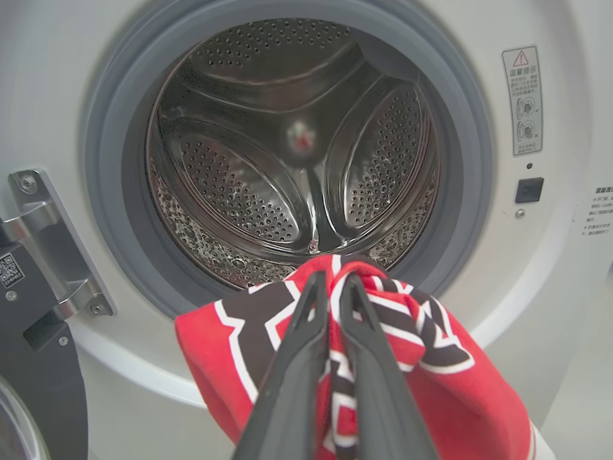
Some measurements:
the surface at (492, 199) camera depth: 25 centimeters.
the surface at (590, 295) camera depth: 27 centimeters.
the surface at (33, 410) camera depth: 21 centimeters.
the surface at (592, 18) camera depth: 17 centimeters.
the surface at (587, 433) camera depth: 46 centimeters.
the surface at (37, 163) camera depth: 22 centimeters.
